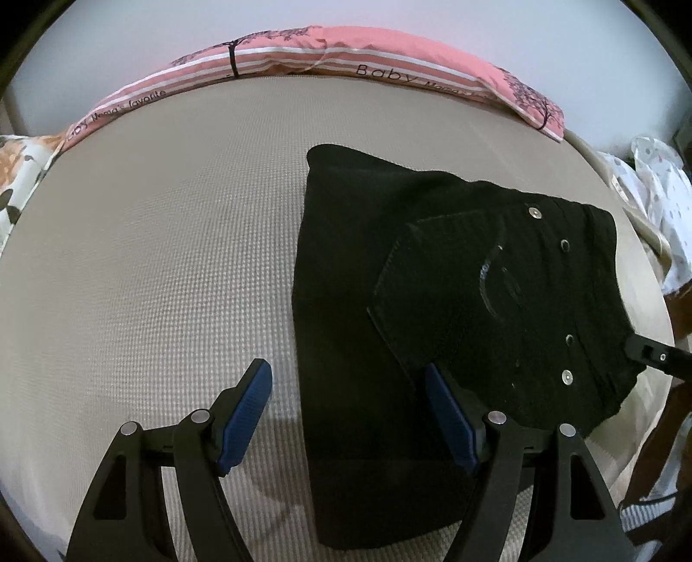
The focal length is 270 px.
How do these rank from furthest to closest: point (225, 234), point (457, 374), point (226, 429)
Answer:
point (225, 234), point (457, 374), point (226, 429)

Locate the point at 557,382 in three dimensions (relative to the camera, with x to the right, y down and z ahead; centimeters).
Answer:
(12.2, 5.2, 11.2)

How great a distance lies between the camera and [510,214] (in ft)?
0.458

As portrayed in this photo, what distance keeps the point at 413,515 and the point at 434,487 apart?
0.054 feet

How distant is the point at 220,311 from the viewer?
0.475 ft

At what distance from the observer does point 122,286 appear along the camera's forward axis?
140 millimetres

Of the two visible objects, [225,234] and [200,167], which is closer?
[225,234]

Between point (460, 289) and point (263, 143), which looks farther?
point (263, 143)

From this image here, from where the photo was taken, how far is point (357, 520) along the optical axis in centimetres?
8.5

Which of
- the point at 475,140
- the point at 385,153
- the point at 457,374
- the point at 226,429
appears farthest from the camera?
the point at 475,140

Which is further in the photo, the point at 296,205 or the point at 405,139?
the point at 405,139

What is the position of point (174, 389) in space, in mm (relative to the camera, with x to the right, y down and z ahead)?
(-98, 55, 120)

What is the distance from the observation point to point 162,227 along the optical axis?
0.538 ft

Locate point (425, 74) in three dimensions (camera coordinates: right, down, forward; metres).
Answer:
(0.122, -0.340, 0.297)

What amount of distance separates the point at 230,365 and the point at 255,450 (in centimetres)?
4.8

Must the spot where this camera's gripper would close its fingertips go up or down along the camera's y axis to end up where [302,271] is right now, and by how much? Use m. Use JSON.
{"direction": "up", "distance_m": 0.046}

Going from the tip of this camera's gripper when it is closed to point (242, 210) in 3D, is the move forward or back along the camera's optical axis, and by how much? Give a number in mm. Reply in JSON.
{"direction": "forward", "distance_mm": 47}

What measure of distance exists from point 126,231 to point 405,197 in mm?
216

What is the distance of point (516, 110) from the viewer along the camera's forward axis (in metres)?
0.346

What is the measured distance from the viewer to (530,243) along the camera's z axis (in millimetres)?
134

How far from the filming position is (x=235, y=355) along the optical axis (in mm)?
135

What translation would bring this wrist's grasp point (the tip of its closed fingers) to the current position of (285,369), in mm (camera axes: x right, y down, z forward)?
(-33, 6, 5)

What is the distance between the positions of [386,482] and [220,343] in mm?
112

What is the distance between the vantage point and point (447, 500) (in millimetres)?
88

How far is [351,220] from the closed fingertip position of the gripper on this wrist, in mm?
73

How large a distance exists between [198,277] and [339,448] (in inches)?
5.13

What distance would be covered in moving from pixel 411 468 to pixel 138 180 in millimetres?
309
